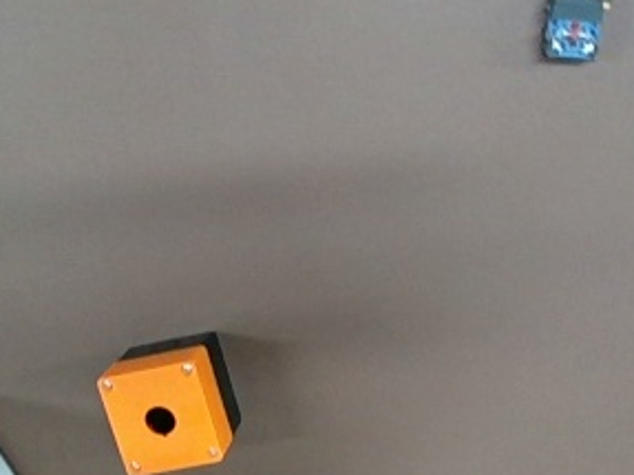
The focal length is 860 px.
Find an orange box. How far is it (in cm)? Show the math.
Position in the image: (171, 403)
Opposite edges: (110, 424), (231, 389)
Size in pixels = sqrt((231 - 110)^2 + (424 - 389)^2) = 126 px
True size ≈ 8.7 cm
Depth = focal length * true size / size in pixels = 860 * 8.7 / 126 = 59.4 cm
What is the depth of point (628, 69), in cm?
58.2
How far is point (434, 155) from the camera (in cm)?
60.2
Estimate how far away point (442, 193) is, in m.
0.61
